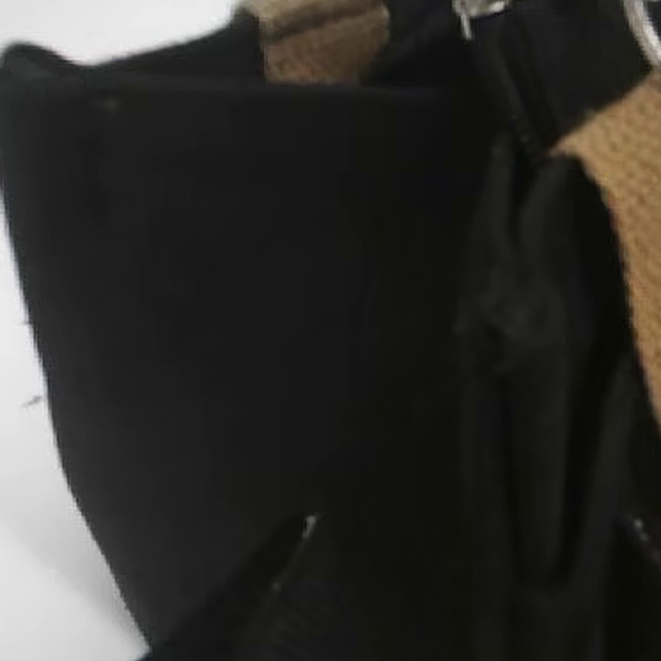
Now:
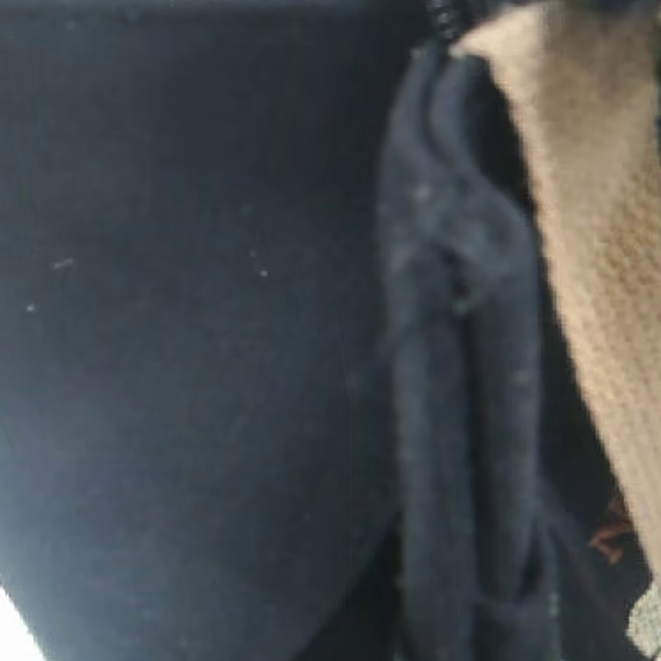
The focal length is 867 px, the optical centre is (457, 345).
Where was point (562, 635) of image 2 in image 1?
on the gripper
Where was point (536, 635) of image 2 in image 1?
on the gripper
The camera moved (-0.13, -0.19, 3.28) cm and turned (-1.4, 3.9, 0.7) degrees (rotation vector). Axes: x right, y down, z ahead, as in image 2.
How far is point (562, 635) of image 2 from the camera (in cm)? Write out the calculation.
Match in image 1: it moves with the camera, so can't triangulate
Estimated depth: about 8.5 cm
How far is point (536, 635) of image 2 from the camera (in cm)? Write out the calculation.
Match in image 1: it moves with the camera, so can't triangulate
Estimated depth: about 8.5 cm
